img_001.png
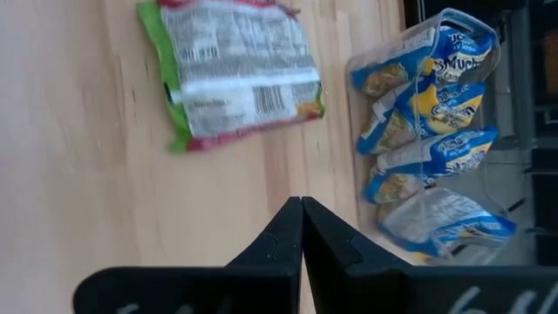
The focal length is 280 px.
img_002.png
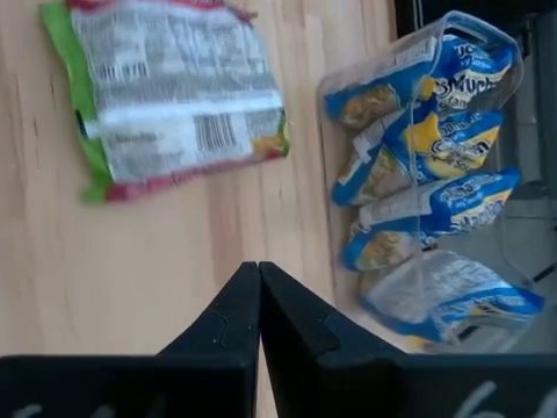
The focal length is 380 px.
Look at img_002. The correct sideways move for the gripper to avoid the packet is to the left.
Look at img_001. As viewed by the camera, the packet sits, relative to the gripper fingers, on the right.
